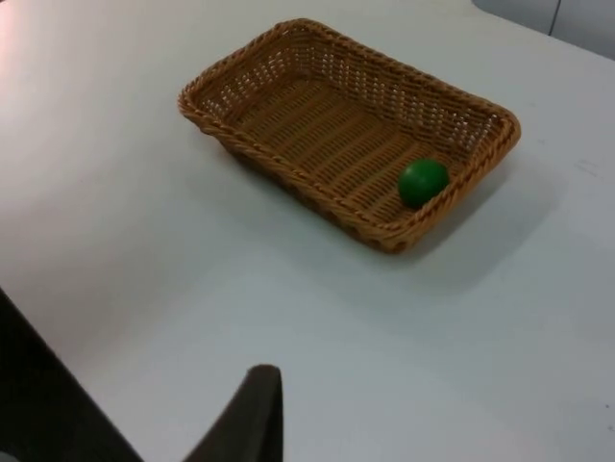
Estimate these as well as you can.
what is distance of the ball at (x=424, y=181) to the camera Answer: 50.4 centimetres.
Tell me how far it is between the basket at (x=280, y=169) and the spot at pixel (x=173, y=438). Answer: 23.3 centimetres.
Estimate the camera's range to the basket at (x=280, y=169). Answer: 50.7 centimetres.
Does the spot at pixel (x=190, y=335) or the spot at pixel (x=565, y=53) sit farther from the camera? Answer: The spot at pixel (x=565, y=53).
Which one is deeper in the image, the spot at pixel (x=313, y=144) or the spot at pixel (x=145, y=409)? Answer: The spot at pixel (x=313, y=144).
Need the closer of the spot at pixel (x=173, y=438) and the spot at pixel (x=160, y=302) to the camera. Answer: The spot at pixel (x=173, y=438).
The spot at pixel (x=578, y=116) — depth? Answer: 63.2 centimetres.
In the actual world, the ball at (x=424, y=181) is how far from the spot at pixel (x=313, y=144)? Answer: 13.9 centimetres.
